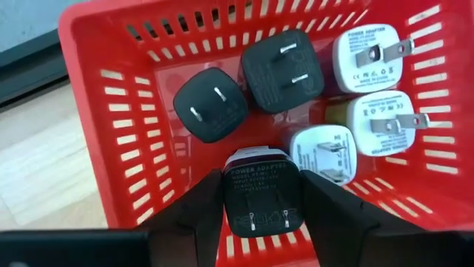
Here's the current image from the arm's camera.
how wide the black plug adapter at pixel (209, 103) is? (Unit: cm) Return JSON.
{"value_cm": 3}

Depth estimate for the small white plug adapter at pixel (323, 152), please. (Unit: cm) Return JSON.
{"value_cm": 11}

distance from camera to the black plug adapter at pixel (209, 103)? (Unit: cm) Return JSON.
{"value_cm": 10}

